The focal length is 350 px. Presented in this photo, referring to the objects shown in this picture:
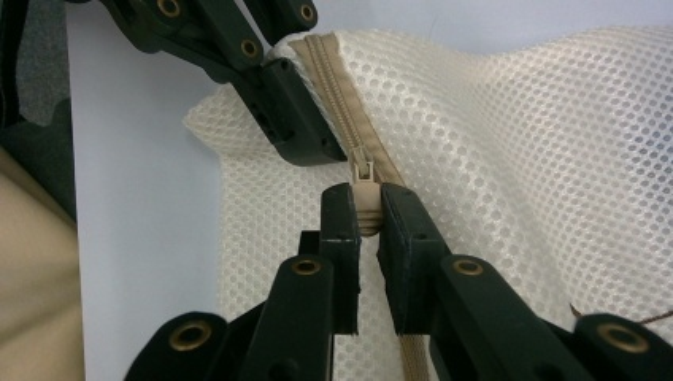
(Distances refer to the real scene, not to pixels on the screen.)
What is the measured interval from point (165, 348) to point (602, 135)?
7.19 inches

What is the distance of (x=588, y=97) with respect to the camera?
15.4 cm

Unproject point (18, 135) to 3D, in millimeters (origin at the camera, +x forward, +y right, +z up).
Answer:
(230, -213, 37)

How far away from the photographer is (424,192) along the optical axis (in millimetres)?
107

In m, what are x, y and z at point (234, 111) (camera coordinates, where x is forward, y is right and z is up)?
(0.150, -0.044, 0.034)

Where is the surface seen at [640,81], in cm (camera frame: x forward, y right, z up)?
(14.7, 13.1, 4.6)

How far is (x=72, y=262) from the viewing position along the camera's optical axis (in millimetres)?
191

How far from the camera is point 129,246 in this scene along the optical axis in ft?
0.516

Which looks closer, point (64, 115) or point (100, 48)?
point (100, 48)

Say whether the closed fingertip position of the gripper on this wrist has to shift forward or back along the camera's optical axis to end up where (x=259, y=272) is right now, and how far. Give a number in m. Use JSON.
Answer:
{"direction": "forward", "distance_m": 0.040}

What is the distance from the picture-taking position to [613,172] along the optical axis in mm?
150

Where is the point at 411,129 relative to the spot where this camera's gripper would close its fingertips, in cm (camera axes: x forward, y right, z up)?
(0.4, 1.7, 2.7)

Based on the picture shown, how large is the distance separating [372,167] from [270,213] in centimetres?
7.2

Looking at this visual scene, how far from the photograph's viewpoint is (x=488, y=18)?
0.185 m

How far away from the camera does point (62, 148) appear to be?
221 millimetres

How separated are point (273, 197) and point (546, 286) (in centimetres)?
11.1

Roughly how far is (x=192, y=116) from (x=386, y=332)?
0.122 metres

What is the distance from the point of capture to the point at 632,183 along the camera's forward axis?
0.148m

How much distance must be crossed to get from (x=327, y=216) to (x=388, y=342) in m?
0.050

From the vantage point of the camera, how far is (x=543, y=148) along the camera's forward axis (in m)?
0.158

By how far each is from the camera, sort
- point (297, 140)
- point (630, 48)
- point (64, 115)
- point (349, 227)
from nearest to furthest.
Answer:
point (349, 227), point (297, 140), point (630, 48), point (64, 115)

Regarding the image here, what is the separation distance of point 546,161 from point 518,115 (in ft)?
0.082

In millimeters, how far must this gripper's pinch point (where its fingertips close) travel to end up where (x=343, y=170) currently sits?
36

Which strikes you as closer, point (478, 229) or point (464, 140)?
point (478, 229)

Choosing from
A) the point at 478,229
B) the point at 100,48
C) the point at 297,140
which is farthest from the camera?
the point at 100,48

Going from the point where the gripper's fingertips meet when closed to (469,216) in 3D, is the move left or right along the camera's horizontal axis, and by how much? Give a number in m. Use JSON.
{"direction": "right", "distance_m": 0.030}

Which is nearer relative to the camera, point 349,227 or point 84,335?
point 349,227
